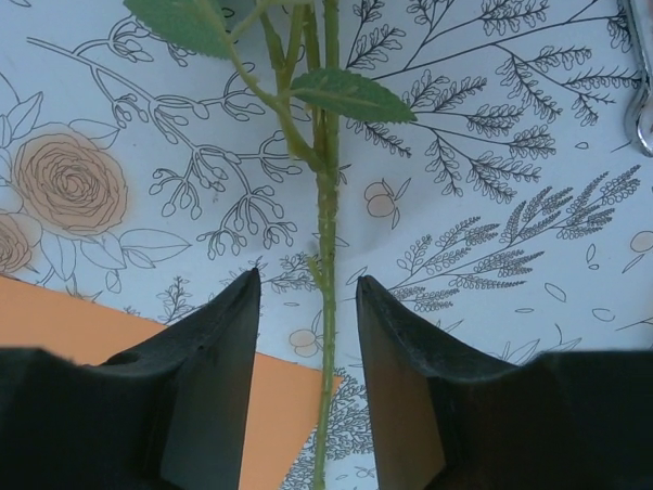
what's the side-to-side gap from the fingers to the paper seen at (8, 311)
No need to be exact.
5 inches left
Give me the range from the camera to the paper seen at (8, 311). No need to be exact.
7 inches
